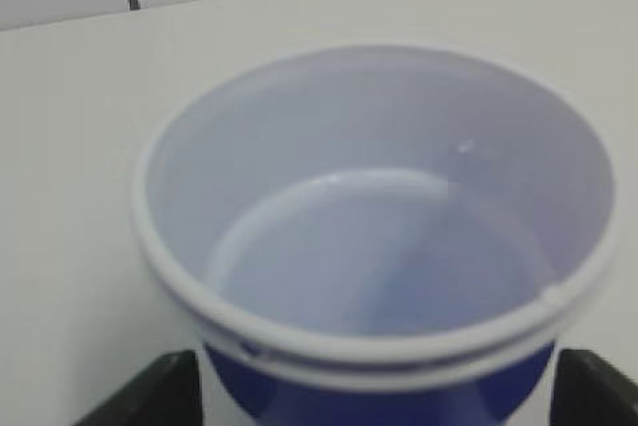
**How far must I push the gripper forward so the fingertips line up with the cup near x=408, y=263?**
2.8 centimetres.

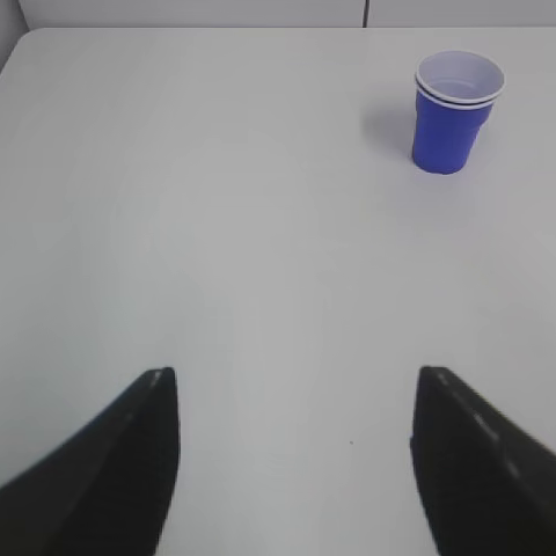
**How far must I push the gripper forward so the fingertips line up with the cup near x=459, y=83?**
41.6 centimetres.

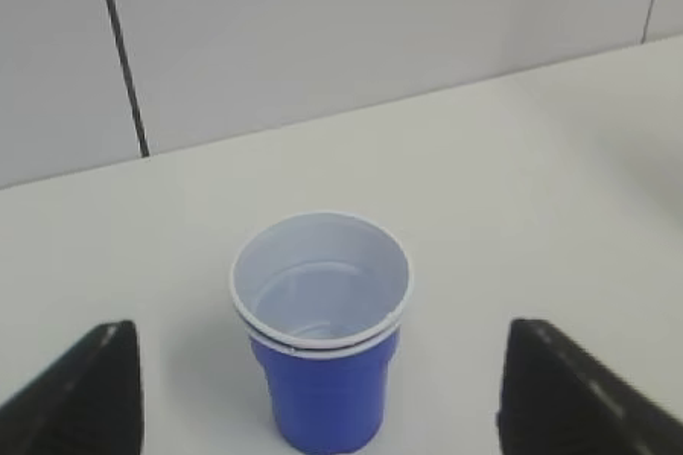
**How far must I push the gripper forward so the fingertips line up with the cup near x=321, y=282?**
17.6 centimetres.

